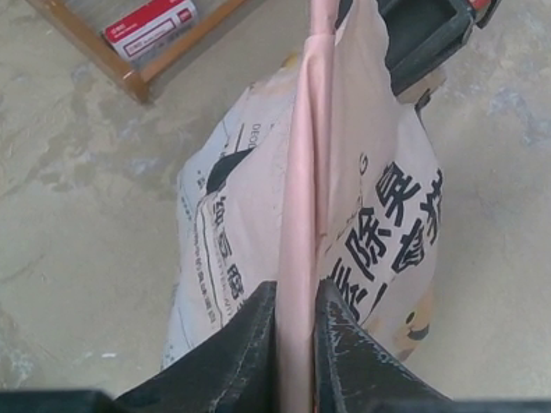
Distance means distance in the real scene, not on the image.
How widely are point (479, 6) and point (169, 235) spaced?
0.271 m

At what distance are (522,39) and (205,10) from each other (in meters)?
0.265

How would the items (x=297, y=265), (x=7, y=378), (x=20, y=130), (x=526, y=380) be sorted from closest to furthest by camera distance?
1. (x=297, y=265)
2. (x=526, y=380)
3. (x=7, y=378)
4. (x=20, y=130)

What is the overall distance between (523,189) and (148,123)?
29.1 centimetres

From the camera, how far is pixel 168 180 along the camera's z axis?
0.416 meters

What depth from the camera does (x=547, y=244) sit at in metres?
0.375

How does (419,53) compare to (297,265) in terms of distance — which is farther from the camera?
(419,53)

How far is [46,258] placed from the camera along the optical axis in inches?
15.91

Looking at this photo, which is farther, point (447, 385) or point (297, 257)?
point (447, 385)

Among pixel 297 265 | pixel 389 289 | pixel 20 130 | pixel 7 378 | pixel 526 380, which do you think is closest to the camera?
pixel 297 265

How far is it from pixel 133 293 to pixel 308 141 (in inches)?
11.64

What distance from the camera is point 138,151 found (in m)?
0.425

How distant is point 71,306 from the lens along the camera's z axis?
39.1 centimetres

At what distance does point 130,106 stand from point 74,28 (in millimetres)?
69

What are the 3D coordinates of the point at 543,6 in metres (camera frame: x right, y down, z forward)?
(0.228, -0.171, 0.439)

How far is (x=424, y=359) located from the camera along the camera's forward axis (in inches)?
14.14

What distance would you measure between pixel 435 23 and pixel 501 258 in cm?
22.3

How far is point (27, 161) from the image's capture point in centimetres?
43.1

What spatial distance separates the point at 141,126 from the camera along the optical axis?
43.2cm

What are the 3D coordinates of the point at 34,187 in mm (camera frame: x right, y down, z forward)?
(-180, -14, 423)

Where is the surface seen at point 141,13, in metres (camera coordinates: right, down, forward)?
(-0.100, -0.145, 0.415)

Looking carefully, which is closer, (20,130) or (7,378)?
(7,378)

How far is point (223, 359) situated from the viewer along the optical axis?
9.2cm
